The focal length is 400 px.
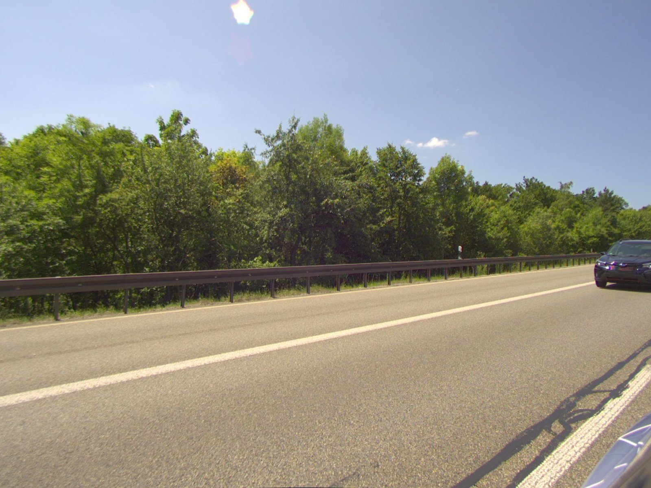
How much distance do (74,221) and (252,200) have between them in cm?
1011

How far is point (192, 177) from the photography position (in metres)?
16.6

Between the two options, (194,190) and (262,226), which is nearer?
(194,190)

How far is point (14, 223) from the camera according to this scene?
53.1 feet

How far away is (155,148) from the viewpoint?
1985 cm

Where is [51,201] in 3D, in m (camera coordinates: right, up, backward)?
(-10.18, 1.50, -14.56)

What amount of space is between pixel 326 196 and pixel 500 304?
10.8 metres

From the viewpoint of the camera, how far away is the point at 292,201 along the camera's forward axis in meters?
19.5

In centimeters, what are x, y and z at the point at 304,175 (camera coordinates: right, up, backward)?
(-102, 316, -1937)

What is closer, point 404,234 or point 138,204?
point 138,204

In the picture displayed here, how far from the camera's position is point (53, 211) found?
1556 centimetres

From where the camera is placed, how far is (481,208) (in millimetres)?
32874

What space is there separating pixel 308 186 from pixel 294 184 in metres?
0.77

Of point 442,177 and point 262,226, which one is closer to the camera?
point 262,226

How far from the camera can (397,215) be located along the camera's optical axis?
85.4ft

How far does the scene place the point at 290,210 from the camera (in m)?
18.9

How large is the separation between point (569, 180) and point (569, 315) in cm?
6798

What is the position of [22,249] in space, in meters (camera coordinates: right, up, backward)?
(-11.12, -0.19, -14.31)

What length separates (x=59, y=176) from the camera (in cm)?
1616

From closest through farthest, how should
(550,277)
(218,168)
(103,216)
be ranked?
(103,216) → (550,277) → (218,168)

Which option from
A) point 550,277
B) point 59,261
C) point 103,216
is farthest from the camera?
point 550,277

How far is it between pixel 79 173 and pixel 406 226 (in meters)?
20.8

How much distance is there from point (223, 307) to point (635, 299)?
1096 centimetres
